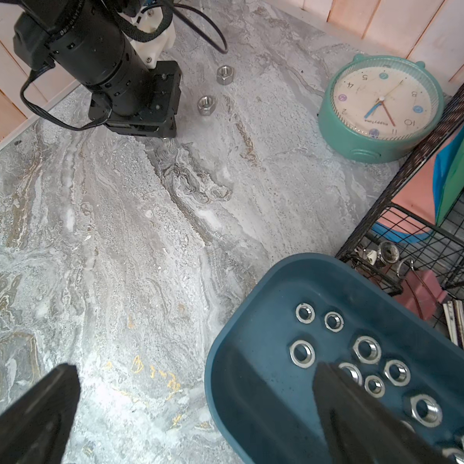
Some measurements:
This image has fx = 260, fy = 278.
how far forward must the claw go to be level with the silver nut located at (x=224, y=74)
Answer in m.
0.395 m forward.
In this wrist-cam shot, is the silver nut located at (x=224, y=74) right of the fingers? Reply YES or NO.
YES.
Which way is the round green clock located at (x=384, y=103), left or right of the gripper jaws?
Right, that's it.
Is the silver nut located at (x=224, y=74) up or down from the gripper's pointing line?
It's up in the gripper's frame.
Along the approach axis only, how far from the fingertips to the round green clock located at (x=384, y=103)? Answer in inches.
The round green clock located at (x=384, y=103): 11.0 in.
